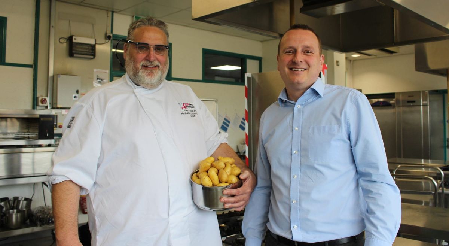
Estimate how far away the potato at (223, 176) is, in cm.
156.0
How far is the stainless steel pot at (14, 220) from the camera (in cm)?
366.6
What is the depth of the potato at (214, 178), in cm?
153.4
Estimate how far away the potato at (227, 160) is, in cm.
167.9
